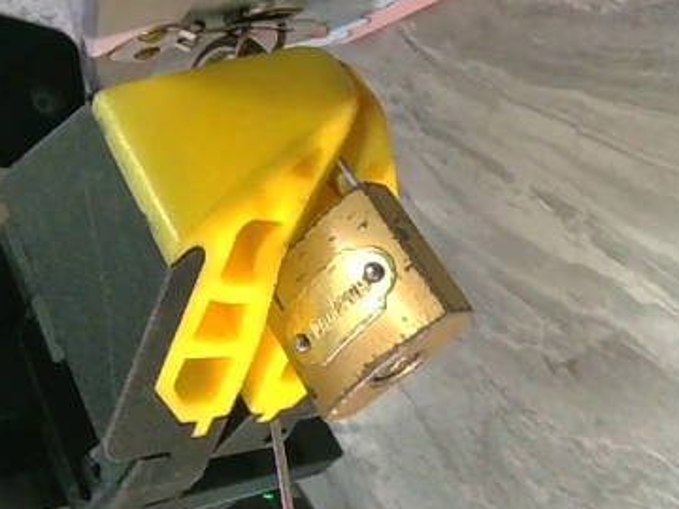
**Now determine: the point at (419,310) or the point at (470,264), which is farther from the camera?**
My answer is the point at (470,264).

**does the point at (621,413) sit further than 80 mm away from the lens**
Yes.

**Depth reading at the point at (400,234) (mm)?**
Looks like 111 mm.

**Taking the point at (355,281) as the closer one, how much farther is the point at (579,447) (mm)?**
My estimate is 37 mm.

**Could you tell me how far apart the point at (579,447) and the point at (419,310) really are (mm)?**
65 mm or so.

